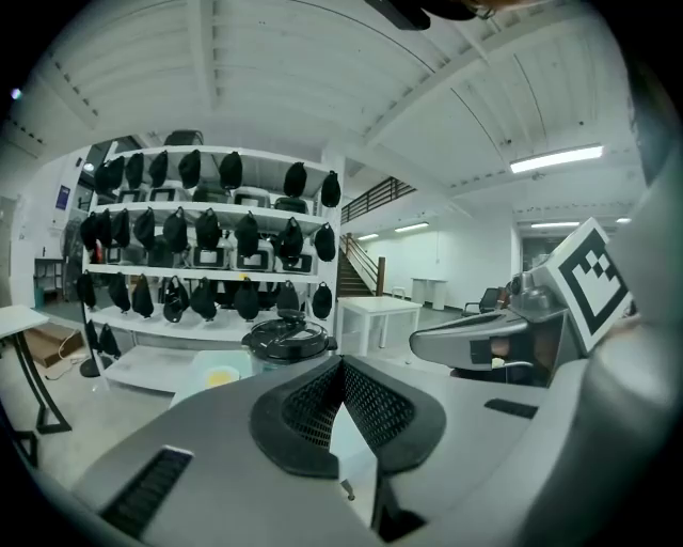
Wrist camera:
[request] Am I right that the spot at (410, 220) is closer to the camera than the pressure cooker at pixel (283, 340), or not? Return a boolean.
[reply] False
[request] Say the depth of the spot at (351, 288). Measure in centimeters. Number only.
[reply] 451.8
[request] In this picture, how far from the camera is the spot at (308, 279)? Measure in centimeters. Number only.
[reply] 108.8
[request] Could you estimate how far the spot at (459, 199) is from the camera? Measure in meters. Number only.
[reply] 2.786
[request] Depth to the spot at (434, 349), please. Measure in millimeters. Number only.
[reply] 101
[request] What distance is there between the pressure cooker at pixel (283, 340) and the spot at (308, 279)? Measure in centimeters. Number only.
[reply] 71.5
